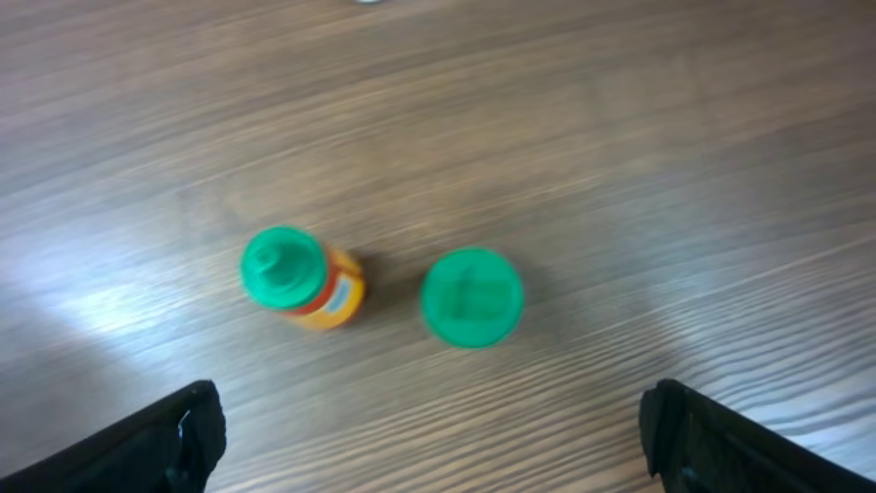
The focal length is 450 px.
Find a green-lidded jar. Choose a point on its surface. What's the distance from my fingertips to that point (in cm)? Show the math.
Where the fingertips would meet: at (434, 404), depth ≈ 9.5 cm
Green-lidded jar: at (472, 293), depth ≈ 28.6 cm
Ahead = object depth - fingertip depth = 28.6 - 9.5 = 19.1 cm
Right of the fingertips ≈ 2.3 cm
Down from the fingertips ≈ -0.4 cm
Straight-line distance = √(ahead² + right² + down²) = √(19.1² + 2.3² + (-0.4)²) = 19.2 cm
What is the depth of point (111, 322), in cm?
34.5
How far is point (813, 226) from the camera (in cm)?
40.7
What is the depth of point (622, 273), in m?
0.384
